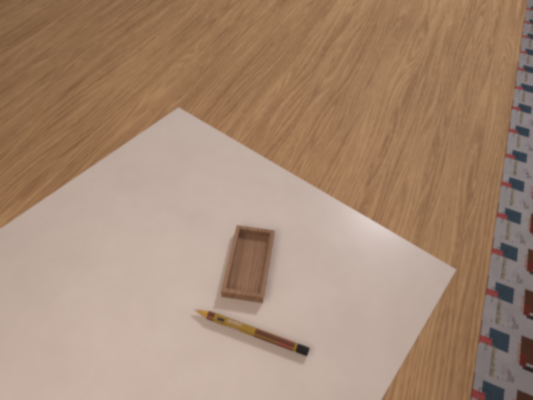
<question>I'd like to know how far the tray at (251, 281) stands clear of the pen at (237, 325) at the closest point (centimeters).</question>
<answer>around 2 centimeters</answer>
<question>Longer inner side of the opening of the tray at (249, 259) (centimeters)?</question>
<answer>around 8 centimeters</answer>
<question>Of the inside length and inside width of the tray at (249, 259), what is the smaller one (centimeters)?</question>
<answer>around 4 centimeters</answer>
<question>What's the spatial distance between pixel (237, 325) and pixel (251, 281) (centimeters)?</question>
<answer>around 5 centimeters</answer>
